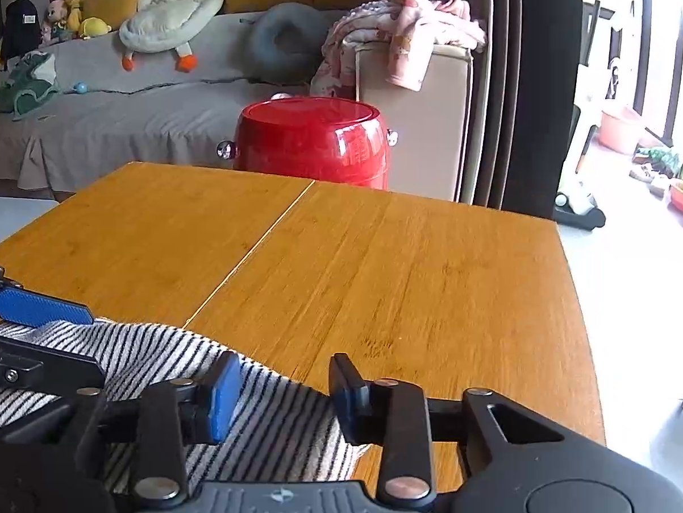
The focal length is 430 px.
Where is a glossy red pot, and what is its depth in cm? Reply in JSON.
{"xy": [332, 139], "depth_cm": 59.4}
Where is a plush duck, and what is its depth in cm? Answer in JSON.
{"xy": [180, 0], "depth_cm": 149.5}
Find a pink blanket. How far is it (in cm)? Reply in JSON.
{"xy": [407, 21], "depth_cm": 70.1}
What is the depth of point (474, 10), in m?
0.83
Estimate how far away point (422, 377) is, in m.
0.23
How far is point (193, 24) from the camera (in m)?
1.46
